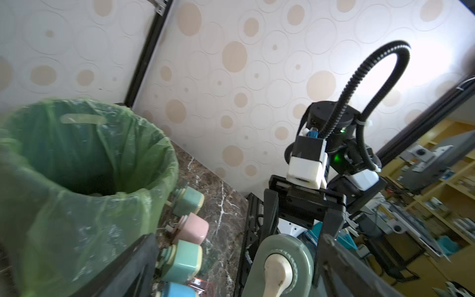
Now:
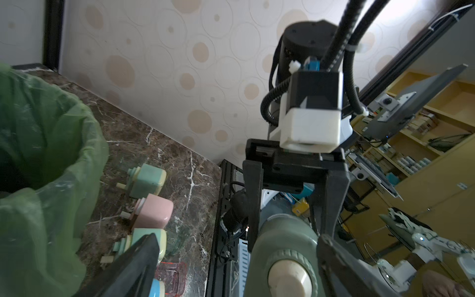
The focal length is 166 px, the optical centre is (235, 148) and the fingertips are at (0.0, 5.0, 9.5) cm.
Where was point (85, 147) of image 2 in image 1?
[170, 166]
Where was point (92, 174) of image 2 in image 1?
[173, 185]
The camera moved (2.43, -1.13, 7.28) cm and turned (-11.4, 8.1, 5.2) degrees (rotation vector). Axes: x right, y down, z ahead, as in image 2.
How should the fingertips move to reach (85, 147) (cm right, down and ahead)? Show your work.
In image 1: (170, 166)
Lens distortion: small
Corrected for the turn = (170, 166) rotated by (11.4, -8.1, -5.2) degrees = (142, 140)
Disparity in x = 142 − 85 = 57 px
Pixels from centre = 142 − 235 = -93 px
Depth = (focal length × move right − pixels from centre × move ahead) / disparity = (166 × 2.43 − (-93) × 7.28) / 57 = (403.38 − (-677.04)) / 57 = 1080.42 / 57 = 19.0 cm
Right of the camera = (x − centre x) × depth / focal length = (85 − 235) × 19.0 / 166 = -17.2 cm
Down from the camera = (y − centre y) × depth / focal length = (147 − 148) × 19.0 / 166 = -0.1 cm
From the fingertips = (right, down, depth) − fingertips = (-17.2, -0.1, 19.0) − (0.0, 5.0, 9.5) = (-17.2, -5.1, 9.5) cm
Is that point where the fingertips would close? no
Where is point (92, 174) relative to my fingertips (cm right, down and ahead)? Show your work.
In image 1: (173, 185)
Lens distortion: small
Corrected for the turn = (173, 185) rotated by (11.4, -8.1, -5.2) degrees = (149, 159)
Disparity in x = 149 − 92 = 57 px
Pixels from centre = 149 − 235 = -86 px
Depth = (focal length × move right − pixels from centre × move ahead) / disparity = (166 × 2.43 − (-86) × 7.28) / 57 = (403.38 − (-626.08)) / 57 = 1029.46 / 57 = 18.1 cm
Right of the camera = (x − centre x) × depth / focal length = (92 − 235) × 18.1 / 166 = -15.6 cm
Down from the camera = (y − centre y) × depth / focal length = (174 − 148) × 18.1 / 166 = 2.8 cm
From the fingertips = (right, down, depth) − fingertips = (-15.6, 2.8, 18.1) − (0.0, 5.0, 9.5) = (-15.6, -2.2, 8.6) cm
Is that point where the fingertips would close? no
